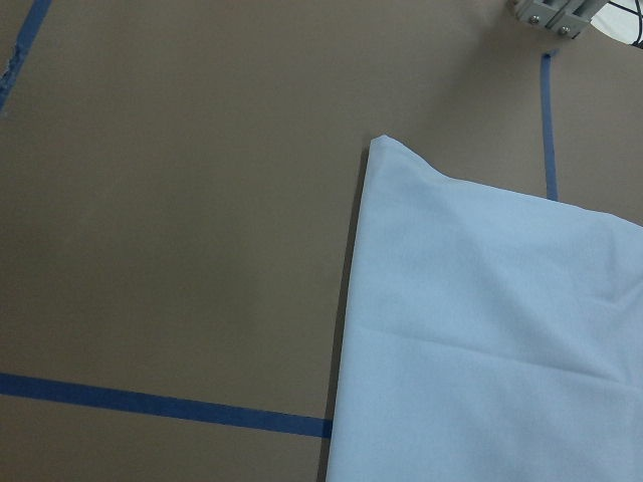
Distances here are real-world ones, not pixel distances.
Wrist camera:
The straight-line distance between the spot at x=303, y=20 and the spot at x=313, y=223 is 17.3 cm.
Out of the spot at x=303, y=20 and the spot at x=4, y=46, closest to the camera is the spot at x=4, y=46.
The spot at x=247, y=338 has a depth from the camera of 27.4 cm.
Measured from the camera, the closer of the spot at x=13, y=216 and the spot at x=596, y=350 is the spot at x=13, y=216.
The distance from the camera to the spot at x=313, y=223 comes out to 31.1 cm.
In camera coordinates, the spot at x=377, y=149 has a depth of 33.9 cm.
